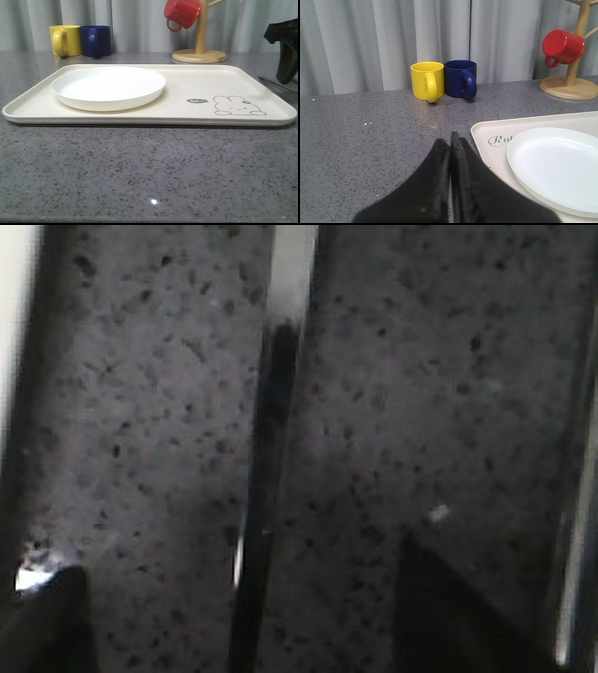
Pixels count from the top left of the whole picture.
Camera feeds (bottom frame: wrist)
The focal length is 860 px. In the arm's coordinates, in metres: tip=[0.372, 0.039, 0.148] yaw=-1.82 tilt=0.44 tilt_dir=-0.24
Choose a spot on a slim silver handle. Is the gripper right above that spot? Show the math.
Slim silver handle: at (278, 390)
Where the gripper would land: (250, 584)
Gap right in the picture ≈ 0.006 m
Gap up in the picture ≈ 0.034 m
Picture right, in the arm's axes = (cos(yaw), sin(yaw)) = (cos(-1.82), sin(-1.82)) = (-0.247, -0.969)
Picture up, in the arm's axes = (-sin(yaw), cos(yaw)) = (0.969, -0.247)
Move = gap right × picture right + gap up × picture up = 0.006 × (-0.247, -0.969) + 0.034 × (0.969, -0.247) = (0.031, -0.014) m
New position = tip + move = (0.372, 0.039) + (0.031, -0.014) = (0.403, 0.025) m
Distance to move = √(0.031² + (-0.014)²) = 0.034 m
Lined up (within 0.02 m)? 0.034 ≥ 0.02, so no
